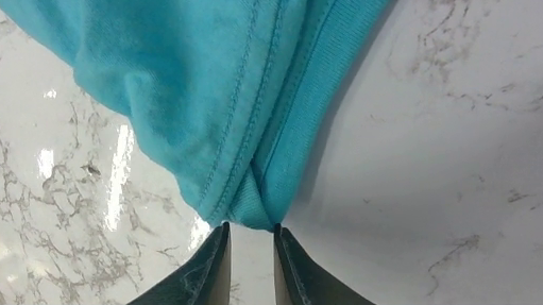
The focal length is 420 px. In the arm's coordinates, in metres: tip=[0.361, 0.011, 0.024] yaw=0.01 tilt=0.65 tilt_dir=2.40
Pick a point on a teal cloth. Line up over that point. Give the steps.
Teal cloth: pixel (209, 34)
Going straight down, the gripper lands at: (259, 231)
Offset right in the image ≈ -0.015 m
Offset up in the image ≈ 0.068 m
Image right, in the arm's axes = (cos(yaw), sin(yaw)) = (cos(0.01), sin(0.01)) = (1.000, 0.010)
Image up, in the arm's axes = (-sin(yaw), cos(yaw)) = (-0.010, 1.000)
Move = offset right × image right + offset up × image up = -0.015 × (1.000, 0.010) + 0.068 × (-0.010, 1.000) = (-0.016, 0.068) m
Target = tip + move = (0.361, 0.011) + (-0.016, 0.068) = (0.345, 0.079) m
Length of the move = √((-0.016)² + 0.068²) = 0.070 m
Lined up before the move (within 0.02 m)? 0.070 ≥ 0.02, so no
